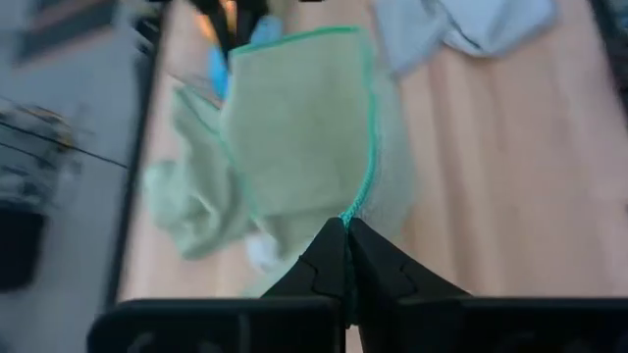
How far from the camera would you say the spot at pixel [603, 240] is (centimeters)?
I'd say 30.6 centimeters.
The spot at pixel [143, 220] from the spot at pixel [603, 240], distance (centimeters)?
About 64.5 centimeters, straight-line.
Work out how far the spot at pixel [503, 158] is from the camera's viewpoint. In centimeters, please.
That's 36.2 centimeters.
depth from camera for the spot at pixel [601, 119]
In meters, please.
Depth: 0.335 meters.
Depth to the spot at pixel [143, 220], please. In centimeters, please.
About 56.6 centimeters.
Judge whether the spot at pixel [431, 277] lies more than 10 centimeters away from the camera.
Nope.
